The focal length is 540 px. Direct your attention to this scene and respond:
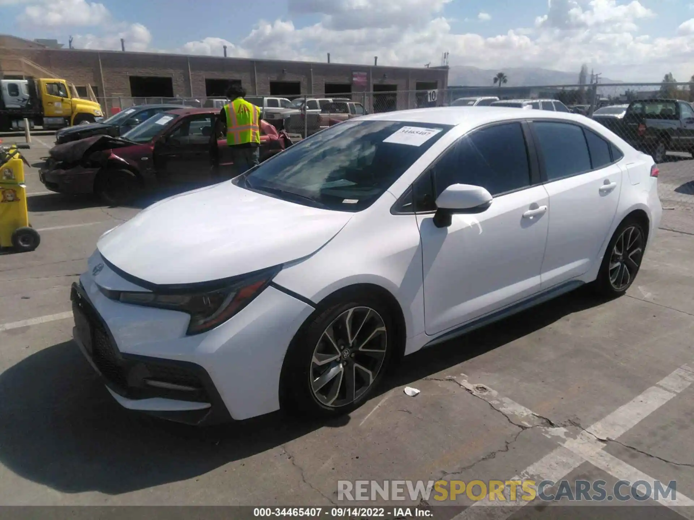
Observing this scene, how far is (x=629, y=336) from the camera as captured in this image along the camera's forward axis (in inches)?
165

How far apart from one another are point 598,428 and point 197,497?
2.21m

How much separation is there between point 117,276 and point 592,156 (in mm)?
3745

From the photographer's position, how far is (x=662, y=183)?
1159 centimetres

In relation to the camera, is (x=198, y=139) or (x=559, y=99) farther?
(x=559, y=99)

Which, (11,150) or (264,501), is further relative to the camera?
(11,150)

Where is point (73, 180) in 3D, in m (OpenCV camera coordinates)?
(-4.28, -1.24, 8.38)

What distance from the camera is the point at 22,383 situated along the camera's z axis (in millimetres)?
3432

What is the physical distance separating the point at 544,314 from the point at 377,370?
208 centimetres

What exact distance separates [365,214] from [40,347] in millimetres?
2647

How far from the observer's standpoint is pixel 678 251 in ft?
21.3

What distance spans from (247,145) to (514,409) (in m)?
5.58

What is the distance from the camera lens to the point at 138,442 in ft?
9.41

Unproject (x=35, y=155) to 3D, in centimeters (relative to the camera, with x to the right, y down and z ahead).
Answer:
(-942, -318, 1622)

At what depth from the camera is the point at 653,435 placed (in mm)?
3004

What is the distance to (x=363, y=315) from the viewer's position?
9.81 ft

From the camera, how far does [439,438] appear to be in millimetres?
2943

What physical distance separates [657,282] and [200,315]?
4.75 metres

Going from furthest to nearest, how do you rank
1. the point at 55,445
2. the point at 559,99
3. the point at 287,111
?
the point at 287,111
the point at 559,99
the point at 55,445

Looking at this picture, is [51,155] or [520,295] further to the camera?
[51,155]

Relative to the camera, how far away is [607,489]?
2.60 m

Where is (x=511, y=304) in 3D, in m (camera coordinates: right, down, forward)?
(1.17, 0.32, 3.82)

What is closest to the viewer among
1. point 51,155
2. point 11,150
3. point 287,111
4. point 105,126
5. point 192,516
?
point 192,516
